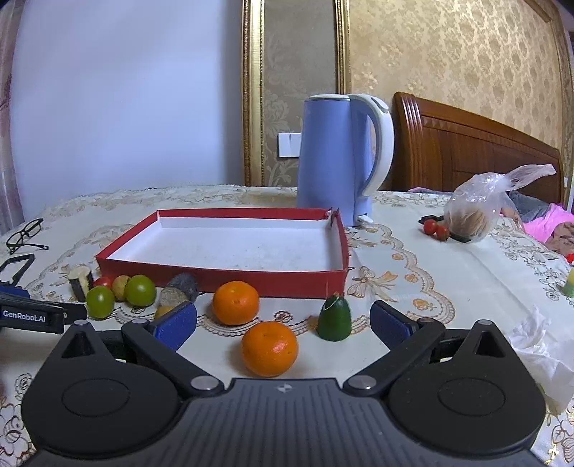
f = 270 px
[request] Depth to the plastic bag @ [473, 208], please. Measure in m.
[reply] 0.361 meters.
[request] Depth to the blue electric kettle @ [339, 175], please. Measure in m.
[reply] 0.439 meters.
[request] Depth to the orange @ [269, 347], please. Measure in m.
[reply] 0.180 meters.
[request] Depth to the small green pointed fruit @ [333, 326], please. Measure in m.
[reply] 0.220 meters.
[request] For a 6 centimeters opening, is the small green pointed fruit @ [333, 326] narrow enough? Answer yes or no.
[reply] Yes.
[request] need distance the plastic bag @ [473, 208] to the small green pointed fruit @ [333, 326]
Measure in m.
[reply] 0.329 meters.
